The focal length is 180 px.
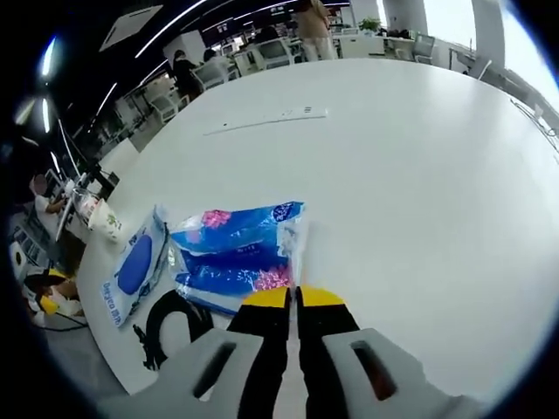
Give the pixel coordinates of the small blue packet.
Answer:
[236,249]

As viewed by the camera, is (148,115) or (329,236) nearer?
(329,236)

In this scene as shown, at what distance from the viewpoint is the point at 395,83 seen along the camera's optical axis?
0.373 meters

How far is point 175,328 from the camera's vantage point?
5.80 inches

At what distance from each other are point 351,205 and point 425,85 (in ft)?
1.703

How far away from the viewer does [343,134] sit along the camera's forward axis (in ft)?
0.891

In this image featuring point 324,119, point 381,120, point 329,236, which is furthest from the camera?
point 324,119

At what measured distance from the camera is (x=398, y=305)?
0.121 meters

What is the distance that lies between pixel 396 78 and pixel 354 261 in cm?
56.0

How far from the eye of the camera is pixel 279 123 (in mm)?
345

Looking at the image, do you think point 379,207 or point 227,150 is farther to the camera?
point 227,150

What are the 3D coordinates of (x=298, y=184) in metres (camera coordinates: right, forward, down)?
(0.013, 0.232, -0.025)

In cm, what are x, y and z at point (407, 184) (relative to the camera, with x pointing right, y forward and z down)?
(14.3, 18.8, -2.4)

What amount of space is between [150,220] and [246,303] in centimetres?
28.3

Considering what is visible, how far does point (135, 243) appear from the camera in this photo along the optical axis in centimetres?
23.8

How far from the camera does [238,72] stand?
2655mm

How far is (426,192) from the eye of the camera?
0.570ft

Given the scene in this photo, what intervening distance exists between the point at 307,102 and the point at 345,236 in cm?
33.3
